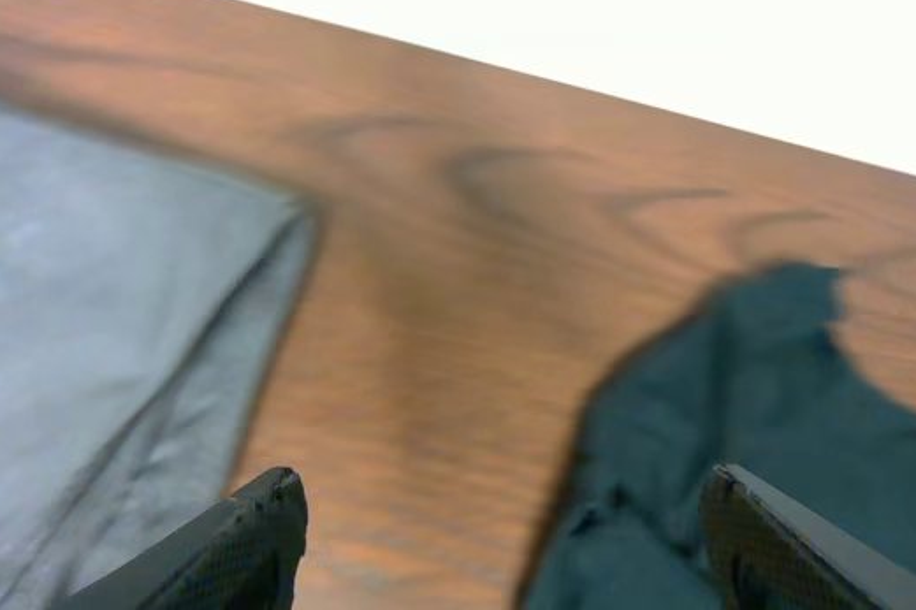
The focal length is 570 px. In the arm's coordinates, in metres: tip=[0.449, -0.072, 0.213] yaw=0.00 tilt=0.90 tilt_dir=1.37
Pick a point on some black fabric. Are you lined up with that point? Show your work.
Black fabric: pixel (741, 391)
Going straight down, the gripper lands at: (399, 530)
Offset right in the image: about 0.195 m
Offset up in the image: about 0.079 m
Image right, in the arm's axes = (cos(yaw), sin(yaw)) = (cos(0.00), sin(0.00)) = (1.000, 0.000)
Image up, in the arm's axes = (-sin(yaw), cos(yaw)) = (0.000, 1.000)
Move = offset right * image right + offset up * image up = 0.195 * (1.000, 0.000) + 0.079 * (0.000, 1.000) = (0.195, 0.079) m
New position = tip + move = (0.449, -0.072) + (0.195, 0.079) = (0.644, 0.007) m
Distance to move = sqrt(0.195^2 + 0.079^2) = 0.210 m
Lined up (within 0.02 m)? 0.210 >= 0.02, so no
